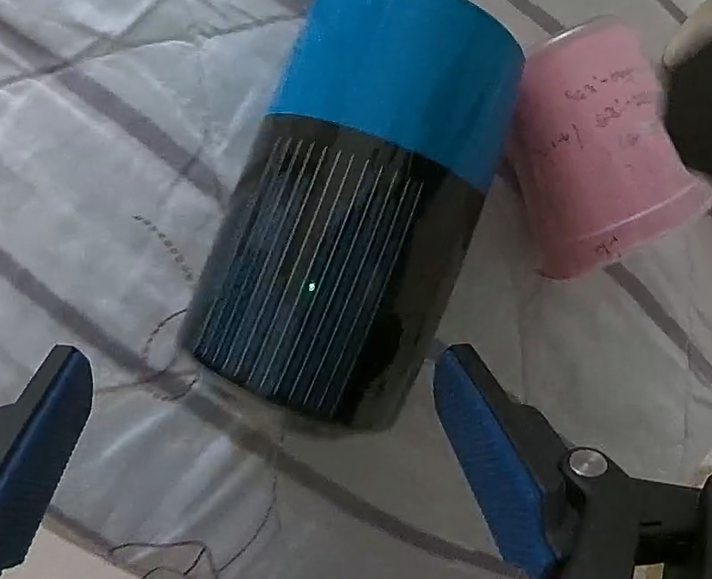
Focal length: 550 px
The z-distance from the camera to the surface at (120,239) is 15.9 cm.
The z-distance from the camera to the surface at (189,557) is 18.4 cm.
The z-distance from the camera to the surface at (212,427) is 17.5 cm.
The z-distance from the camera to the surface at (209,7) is 15.8 cm.
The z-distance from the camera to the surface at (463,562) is 21.3 cm.
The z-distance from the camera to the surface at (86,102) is 15.1 cm.
